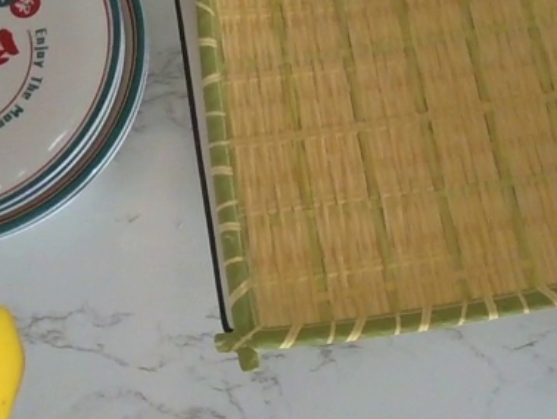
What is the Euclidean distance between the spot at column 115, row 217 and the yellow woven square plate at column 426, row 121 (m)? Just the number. 0.175
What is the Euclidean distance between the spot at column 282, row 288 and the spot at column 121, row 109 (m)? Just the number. 0.121
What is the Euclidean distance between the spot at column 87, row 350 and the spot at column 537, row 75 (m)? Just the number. 0.278
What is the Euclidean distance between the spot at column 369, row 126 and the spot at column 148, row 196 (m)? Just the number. 0.126
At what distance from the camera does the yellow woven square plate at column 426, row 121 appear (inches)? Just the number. 11.8
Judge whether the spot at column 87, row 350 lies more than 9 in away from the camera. yes
